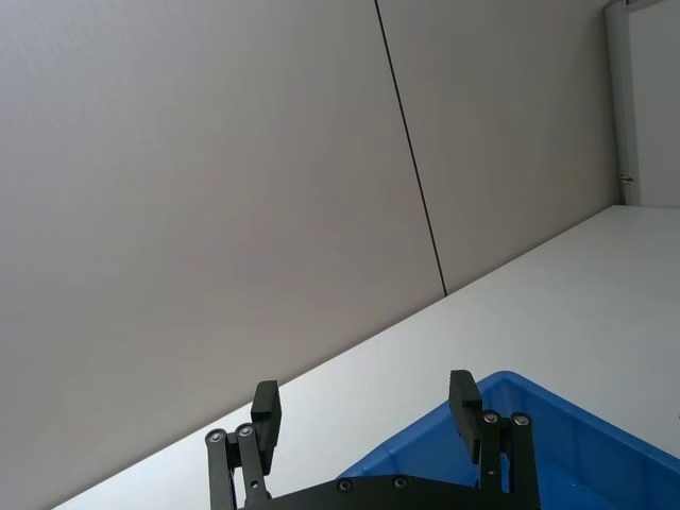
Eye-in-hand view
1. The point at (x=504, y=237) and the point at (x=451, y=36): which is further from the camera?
The farther one is the point at (x=504, y=237).
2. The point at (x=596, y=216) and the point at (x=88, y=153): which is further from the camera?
The farther one is the point at (x=596, y=216).
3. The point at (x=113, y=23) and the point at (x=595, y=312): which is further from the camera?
The farther one is the point at (x=595, y=312).
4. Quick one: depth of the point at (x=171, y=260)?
468 mm or so.
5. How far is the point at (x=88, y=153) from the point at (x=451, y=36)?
Looks like 479 mm.
